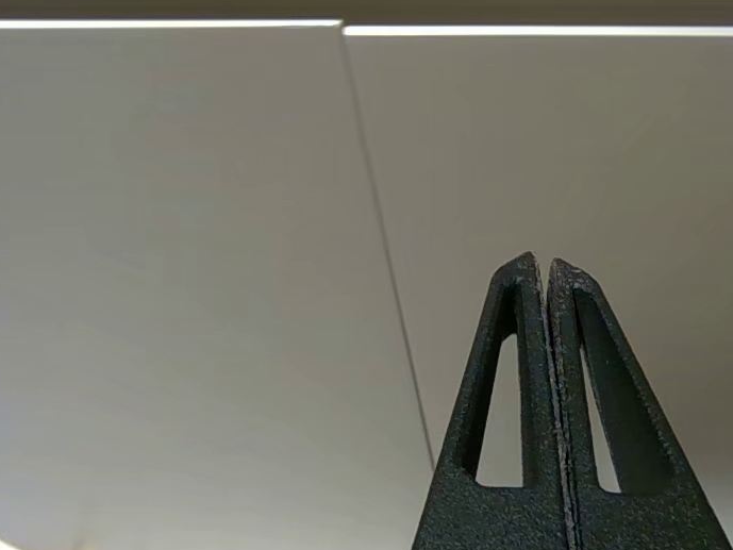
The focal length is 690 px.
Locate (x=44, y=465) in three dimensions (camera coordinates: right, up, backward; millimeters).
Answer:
(-259, -156, -608)

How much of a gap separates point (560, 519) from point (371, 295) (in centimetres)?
29.1

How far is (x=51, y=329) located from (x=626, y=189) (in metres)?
0.33

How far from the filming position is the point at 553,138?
0.879ft

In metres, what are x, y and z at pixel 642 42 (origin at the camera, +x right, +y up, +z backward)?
(0.096, 0.082, -0.231)

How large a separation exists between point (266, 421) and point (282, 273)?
0.568ft

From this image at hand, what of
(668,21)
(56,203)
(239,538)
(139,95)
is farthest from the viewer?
(239,538)

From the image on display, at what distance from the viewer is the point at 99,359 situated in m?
0.45

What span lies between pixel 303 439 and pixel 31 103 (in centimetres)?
30.1

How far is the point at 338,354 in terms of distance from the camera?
1.361 ft

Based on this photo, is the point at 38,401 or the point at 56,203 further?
the point at 38,401

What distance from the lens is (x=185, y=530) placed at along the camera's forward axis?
71.1 cm

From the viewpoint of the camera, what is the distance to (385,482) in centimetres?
56.4

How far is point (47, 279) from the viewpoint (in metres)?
0.39

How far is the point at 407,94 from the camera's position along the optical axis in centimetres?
26.3

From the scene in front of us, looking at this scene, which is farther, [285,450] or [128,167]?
[285,450]

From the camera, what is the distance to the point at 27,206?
0.34 metres

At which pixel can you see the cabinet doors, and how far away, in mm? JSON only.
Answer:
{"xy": [126, 261], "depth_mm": 368}
